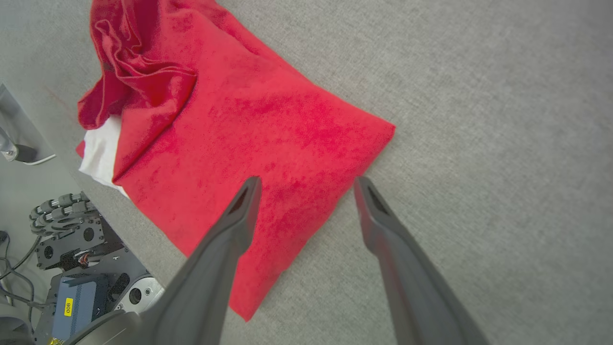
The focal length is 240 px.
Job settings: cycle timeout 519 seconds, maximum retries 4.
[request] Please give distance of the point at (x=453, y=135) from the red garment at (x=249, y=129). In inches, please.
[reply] 5.4 in
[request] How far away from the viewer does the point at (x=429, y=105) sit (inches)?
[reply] 6.2 in
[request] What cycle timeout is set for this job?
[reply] 519 seconds
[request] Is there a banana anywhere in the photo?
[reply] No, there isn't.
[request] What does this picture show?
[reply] A gripper's two dark fingers are held over a partly crumpled red cloth on a grey surface, with some mechanical equipment and cables at the lower left.
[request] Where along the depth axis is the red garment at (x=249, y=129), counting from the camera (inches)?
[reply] 6.3 in
